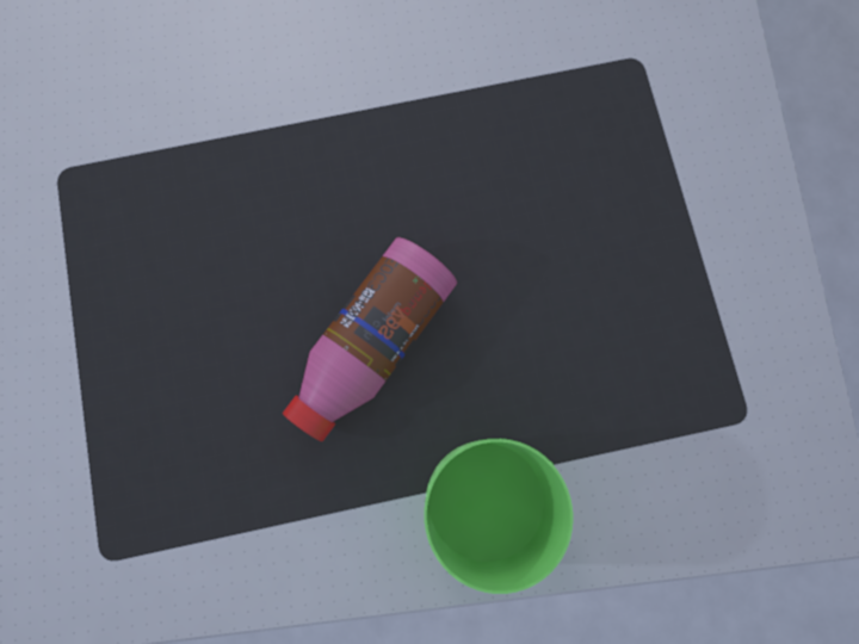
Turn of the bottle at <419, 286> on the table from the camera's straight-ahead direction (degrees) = 35
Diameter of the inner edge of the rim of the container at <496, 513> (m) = 0.075
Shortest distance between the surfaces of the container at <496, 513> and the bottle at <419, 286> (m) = 0.057
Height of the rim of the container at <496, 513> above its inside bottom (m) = 0.074
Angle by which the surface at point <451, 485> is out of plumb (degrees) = 90
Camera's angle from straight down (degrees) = 11
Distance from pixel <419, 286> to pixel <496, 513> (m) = 0.151
